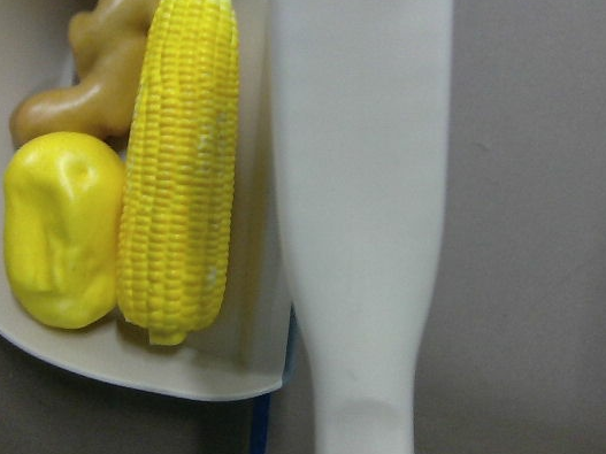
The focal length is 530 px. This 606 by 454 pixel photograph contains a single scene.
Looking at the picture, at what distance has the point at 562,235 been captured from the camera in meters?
0.288

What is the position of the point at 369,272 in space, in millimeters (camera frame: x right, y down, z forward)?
(14, 10, 113)

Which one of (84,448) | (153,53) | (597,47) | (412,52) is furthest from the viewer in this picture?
(84,448)

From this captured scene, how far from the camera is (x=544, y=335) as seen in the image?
0.292 metres

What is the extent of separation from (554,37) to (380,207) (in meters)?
0.228

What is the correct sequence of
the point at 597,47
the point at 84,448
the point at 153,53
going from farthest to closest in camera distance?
the point at 84,448, the point at 597,47, the point at 153,53

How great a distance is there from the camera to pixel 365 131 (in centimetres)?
11.0

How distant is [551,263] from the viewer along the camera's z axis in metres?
0.289

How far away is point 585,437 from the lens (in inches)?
11.55

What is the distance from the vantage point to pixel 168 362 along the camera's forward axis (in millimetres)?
288

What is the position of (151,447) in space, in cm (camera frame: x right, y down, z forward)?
(-8.9, 12.9, 31.4)

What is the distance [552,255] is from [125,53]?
0.798ft

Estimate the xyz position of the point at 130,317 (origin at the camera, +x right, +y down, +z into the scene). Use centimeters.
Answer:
(-8.3, 4.4, 25.6)

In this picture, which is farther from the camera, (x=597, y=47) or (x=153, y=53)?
(x=597, y=47)

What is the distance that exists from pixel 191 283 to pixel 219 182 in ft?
0.160

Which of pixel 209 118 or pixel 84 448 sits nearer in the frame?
pixel 209 118

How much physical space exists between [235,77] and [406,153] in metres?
0.159

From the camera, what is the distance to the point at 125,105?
25.6cm

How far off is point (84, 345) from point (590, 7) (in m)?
0.320

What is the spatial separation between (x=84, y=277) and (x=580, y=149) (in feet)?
0.861

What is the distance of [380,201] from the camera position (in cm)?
11.2

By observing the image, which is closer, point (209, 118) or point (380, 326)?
point (380, 326)

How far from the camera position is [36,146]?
0.243 m
